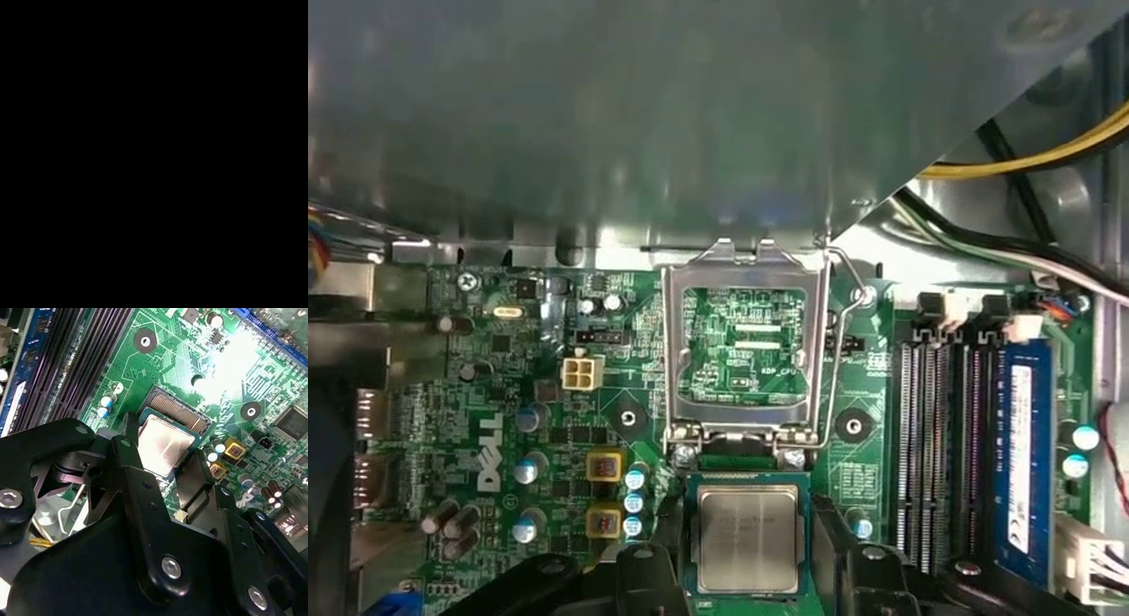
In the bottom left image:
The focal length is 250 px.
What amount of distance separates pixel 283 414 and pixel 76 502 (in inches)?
5.91

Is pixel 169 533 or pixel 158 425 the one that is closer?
pixel 169 533

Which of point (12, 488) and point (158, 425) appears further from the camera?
point (158, 425)

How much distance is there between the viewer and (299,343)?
0.110 meters

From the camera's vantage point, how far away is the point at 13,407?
128 mm

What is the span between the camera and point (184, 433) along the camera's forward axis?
0.488 feet

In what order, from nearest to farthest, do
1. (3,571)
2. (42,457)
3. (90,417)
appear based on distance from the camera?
1. (3,571)
2. (42,457)
3. (90,417)

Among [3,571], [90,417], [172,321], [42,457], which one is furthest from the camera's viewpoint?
[90,417]

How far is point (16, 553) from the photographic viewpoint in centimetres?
6.2

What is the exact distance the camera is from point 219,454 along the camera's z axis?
169 millimetres

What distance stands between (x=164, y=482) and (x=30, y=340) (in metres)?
0.117

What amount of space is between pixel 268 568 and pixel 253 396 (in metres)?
0.095

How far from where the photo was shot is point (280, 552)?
0.339ft

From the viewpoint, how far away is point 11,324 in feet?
0.362

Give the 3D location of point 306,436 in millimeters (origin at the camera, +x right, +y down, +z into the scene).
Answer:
(99, -17, 167)

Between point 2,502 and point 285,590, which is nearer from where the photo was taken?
point 2,502

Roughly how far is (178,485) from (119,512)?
7.6cm

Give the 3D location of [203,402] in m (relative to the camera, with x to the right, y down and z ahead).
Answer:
(0.030, -0.035, 0.153)

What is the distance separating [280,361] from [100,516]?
12.6 cm

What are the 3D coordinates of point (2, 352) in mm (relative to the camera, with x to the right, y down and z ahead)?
(-74, -54, 120)

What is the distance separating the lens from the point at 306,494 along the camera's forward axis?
0.607 feet

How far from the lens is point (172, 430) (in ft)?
0.485

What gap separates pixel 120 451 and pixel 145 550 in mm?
50
